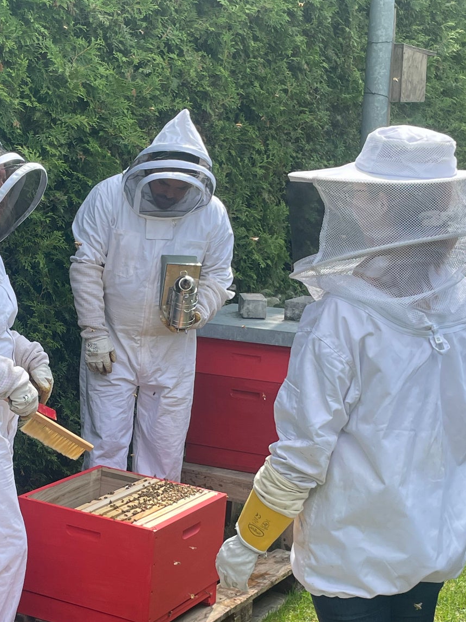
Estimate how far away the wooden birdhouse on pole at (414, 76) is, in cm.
587.1
